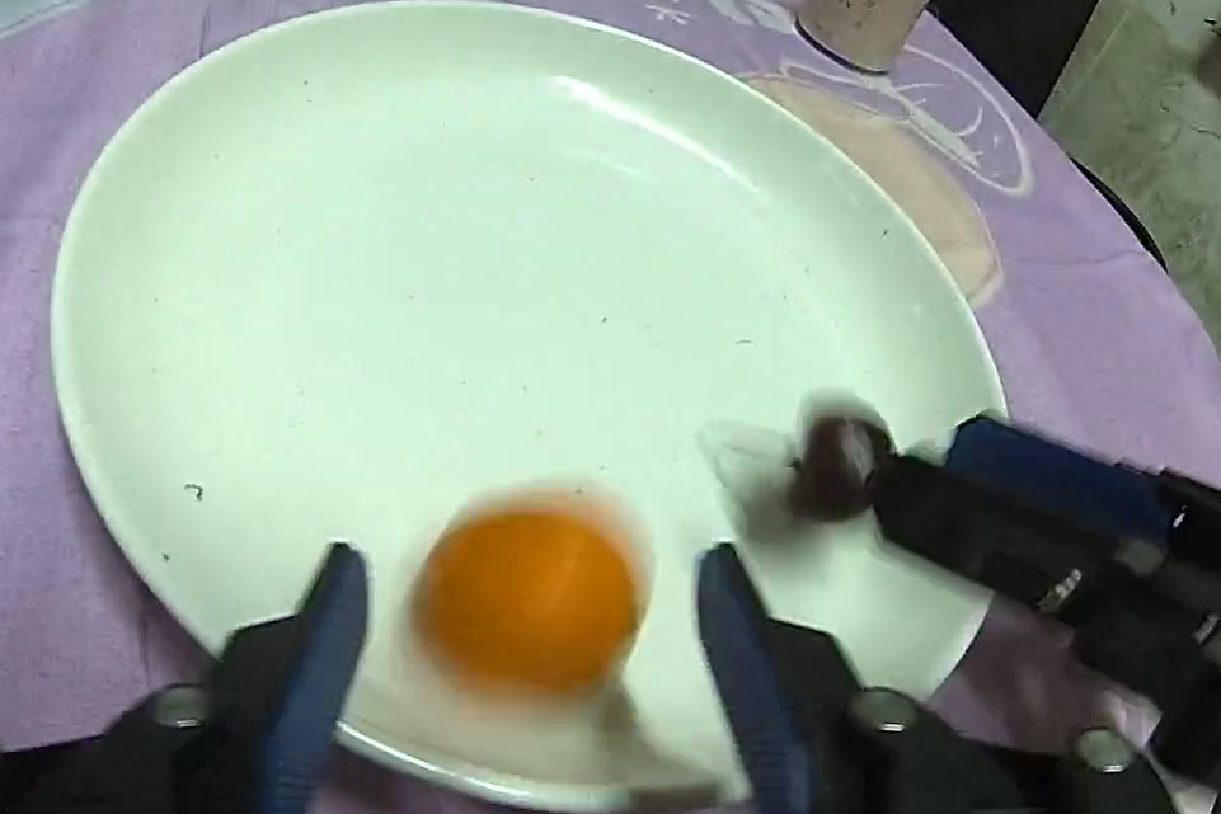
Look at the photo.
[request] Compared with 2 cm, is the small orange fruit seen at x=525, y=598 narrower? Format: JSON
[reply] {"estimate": false}
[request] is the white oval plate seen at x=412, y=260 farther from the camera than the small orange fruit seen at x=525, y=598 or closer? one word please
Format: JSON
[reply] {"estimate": "farther"}
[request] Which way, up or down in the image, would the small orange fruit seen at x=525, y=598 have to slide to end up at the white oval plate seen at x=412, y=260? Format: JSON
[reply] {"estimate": "up"}
